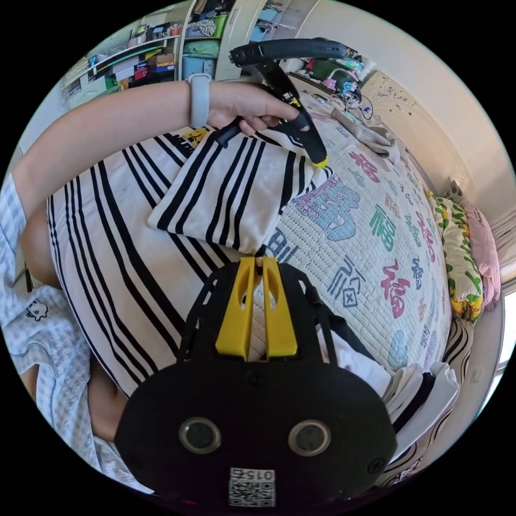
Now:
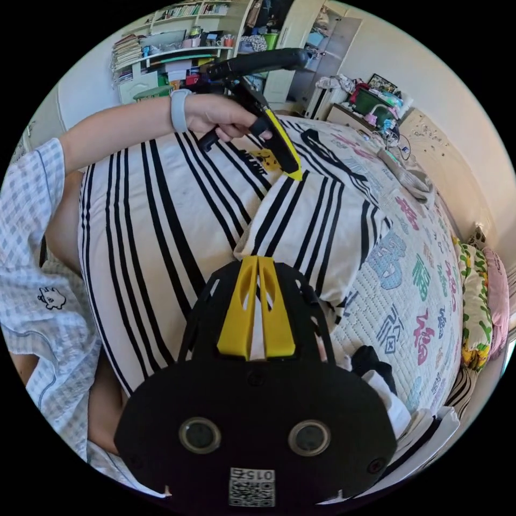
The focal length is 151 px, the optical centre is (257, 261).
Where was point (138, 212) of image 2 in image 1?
[90, 216]
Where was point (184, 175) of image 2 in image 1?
[123, 174]
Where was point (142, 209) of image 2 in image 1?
[93, 214]
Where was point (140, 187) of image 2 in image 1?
[89, 195]
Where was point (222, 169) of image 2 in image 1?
[155, 159]
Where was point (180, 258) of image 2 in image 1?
[124, 246]
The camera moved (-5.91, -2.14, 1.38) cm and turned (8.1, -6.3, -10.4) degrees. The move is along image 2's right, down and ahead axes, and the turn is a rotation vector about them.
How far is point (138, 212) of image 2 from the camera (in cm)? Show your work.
Match in image 1: (90, 216)
Lens distortion: too large to triangulate
Depth ~ 15.0 cm
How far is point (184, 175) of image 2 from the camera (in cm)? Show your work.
Match in image 1: (123, 174)
Lens distortion: too large to triangulate
Depth ~ 18.8 cm
